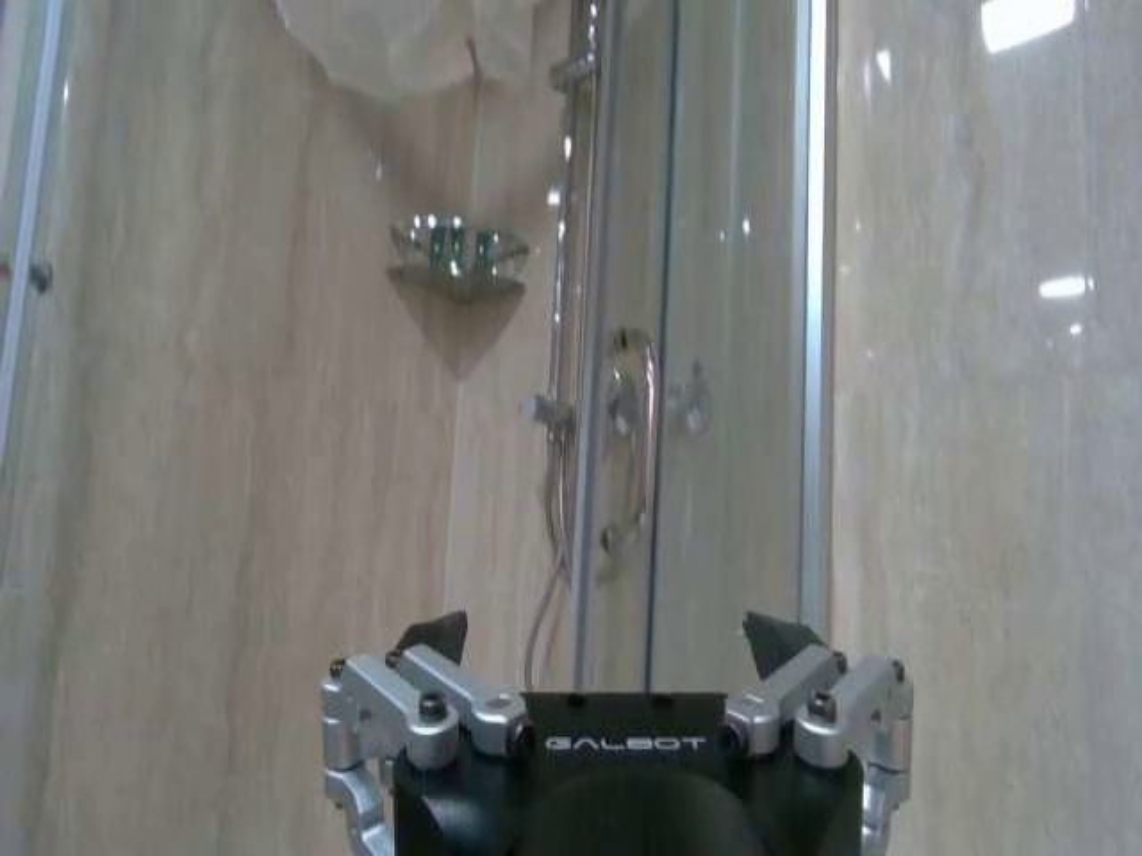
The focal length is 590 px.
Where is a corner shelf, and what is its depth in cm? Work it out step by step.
Position in the image: (459, 255)
Endpoints: (390, 237), (518, 276)
Apparent size = sqrt((518 - 390)**2 + (276 - 237)**2) = 134 px
Physical size ~ 29.5 cm
Distance = focal length * physical size / apparent size = 590 * 29.5 / 134 = 129.9 cm
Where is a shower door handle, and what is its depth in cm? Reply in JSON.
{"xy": [628, 430], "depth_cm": 54.4}
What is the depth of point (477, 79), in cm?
147.1
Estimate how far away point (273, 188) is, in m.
1.110
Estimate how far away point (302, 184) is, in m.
1.150
